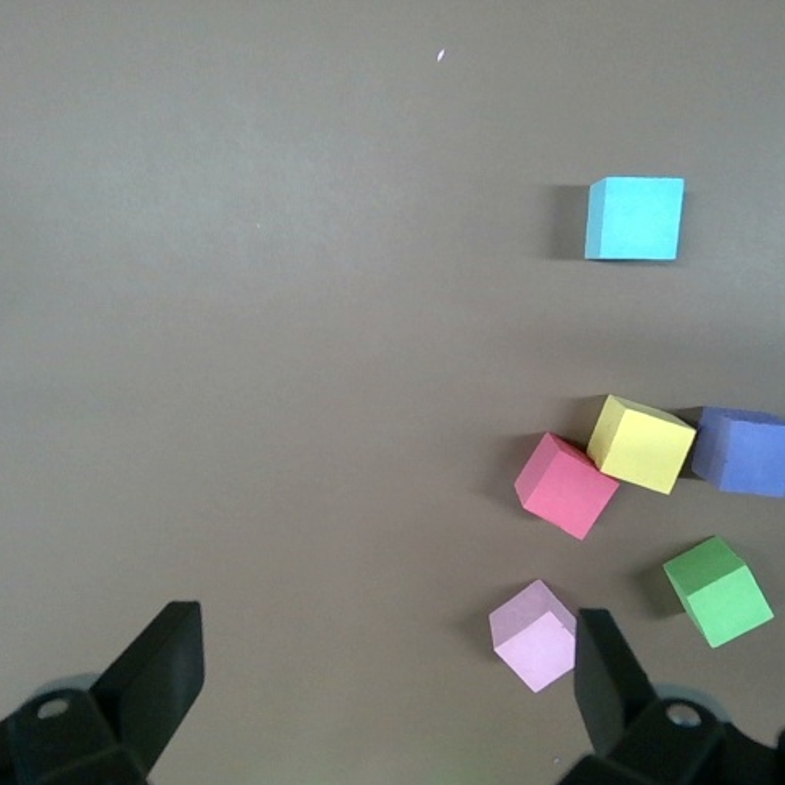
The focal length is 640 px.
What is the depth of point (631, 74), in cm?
52.0
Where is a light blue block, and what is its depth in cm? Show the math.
Pixel: (633, 212)
Edges: (589, 218), (680, 218)
Size in pixels = 680 - 589 = 91 px
Actual size ≈ 7.0 cm
Depth = focal length · actual size / size in pixels = 640 · 7.0 / 91 = 49.2 cm
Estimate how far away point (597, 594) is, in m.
0.620
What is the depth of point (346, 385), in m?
0.579
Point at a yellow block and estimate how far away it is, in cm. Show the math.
Pixel: (641, 443)
Edges: (595, 427), (681, 461)
Size in pixels = √((681 - 595)² + (461 - 427)²) = 92 px
Actual size ≈ 7.8 cm
Depth = focal length · actual size / size in pixels = 640 · 7.8 / 92 = 54.3 cm
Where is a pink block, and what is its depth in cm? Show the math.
Pixel: (561, 487)
Edges: (527, 464), (601, 510)
Size in pixels = √((601 - 527)² + (510 - 464)²) = 87 px
Actual size ≈ 7.4 cm
Depth = focal length · actual size / size in pixels = 640 · 7.4 / 87 = 54.4 cm
